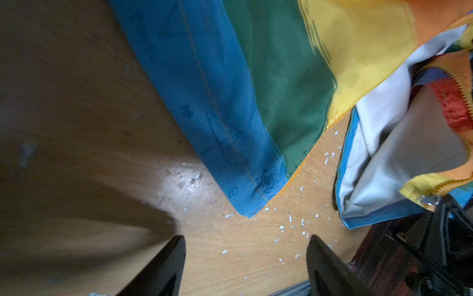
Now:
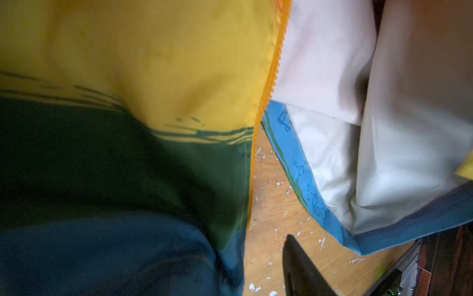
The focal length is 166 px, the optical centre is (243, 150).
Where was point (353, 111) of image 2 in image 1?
[374, 148]
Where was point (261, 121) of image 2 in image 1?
[348, 130]
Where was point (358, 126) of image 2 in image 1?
[370, 158]
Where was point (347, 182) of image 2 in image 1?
[352, 186]
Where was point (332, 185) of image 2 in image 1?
[347, 184]
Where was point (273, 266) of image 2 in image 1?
[309, 213]
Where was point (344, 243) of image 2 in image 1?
[342, 218]
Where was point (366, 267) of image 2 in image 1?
hidden
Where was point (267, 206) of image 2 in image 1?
[325, 176]
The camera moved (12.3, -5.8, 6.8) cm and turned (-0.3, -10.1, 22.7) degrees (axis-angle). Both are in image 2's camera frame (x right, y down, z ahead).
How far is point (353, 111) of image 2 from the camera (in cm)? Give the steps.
In image 1: (374, 148)
Lens distortion: small
Corrected for the turn = (374, 148) rotated by (0.3, 10.1, -22.7) degrees = (415, 81)
Parallax in x = 415 - 353 = 62 px
Pixels from centre = 415 - 243 = 172 px
Depth = (focal length * move right - pixels from centre * move ahead) / parallax = (166 * 12.3 - 172 * 6.8) / 62 = (2041.8 - 1169.6) / 62 = 872.2 / 62 = 14.1 cm
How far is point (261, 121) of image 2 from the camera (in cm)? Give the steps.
In image 1: (348, 130)
Lens distortion: small
Corrected for the turn = (348, 130) rotated by (0.3, 10.1, -22.7) degrees = (375, 76)
Parallax in x = 375 - 261 = 114 px
Pixels from centre = 375 - 243 = 132 px
Depth = (focal length * move right - pixels from centre * move ahead) / parallax = (166 * 12.3 - 132 * 6.8) / 114 = (2041.8 - 897.6) / 114 = 1144.2 / 114 = 10.0 cm
